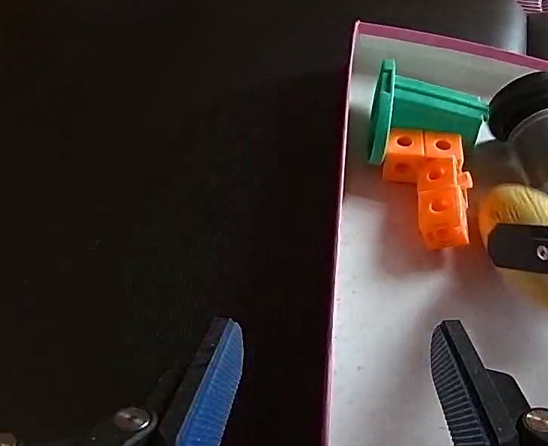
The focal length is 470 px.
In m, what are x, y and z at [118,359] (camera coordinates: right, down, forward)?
(-0.064, 0.055, 0.177)

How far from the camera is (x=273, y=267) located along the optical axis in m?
0.206

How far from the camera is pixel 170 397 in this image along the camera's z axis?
0.088 metres

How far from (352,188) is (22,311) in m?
0.168

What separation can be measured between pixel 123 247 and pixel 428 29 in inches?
11.75

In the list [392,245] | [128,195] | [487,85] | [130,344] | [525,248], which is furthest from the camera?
[487,85]

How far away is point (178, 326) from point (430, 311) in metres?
0.106

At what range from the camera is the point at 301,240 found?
0.216 meters

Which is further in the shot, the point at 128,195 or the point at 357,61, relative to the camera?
the point at 357,61

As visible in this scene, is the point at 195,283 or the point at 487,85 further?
the point at 487,85

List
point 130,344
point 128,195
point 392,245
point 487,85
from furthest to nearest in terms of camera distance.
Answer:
point 487,85 > point 128,195 > point 392,245 > point 130,344

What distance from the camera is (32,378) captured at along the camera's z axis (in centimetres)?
16.8

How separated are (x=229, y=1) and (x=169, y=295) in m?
0.269

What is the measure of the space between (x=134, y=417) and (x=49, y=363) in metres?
0.118

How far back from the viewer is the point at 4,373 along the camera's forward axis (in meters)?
0.168

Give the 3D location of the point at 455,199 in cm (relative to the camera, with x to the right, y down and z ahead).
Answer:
(7.9, -1.0, 19.1)

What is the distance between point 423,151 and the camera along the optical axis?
0.214m

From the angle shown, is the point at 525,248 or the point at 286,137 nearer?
the point at 525,248

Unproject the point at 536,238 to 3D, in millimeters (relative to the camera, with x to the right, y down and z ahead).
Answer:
(97, 6, 153)

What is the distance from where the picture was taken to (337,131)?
0.860 feet

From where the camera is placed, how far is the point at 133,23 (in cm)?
33.2

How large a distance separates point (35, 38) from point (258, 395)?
1.054 feet

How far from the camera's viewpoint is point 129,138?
0.827ft
